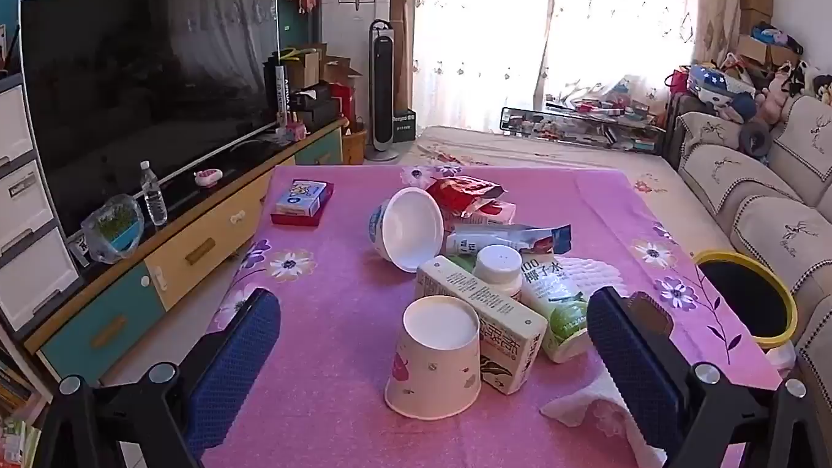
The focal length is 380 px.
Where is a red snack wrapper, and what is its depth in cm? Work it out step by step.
Pixel: (460, 196)
Opposite edges: (428, 187), (490, 203)
Apparent size = √((490 − 428)² + (203 − 187)²) = 64 px
Actual size ≈ 8.2 cm
Distance = focal length × actual size ÷ apparent size = 380 × 8.2 ÷ 64 = 48.7 cm
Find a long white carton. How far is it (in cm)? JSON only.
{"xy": [511, 329], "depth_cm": 25.5}
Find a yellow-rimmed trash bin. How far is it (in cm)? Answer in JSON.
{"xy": [732, 268], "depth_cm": 50.7}
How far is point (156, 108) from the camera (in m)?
1.23
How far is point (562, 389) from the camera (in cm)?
27.8
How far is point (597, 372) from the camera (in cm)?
29.1
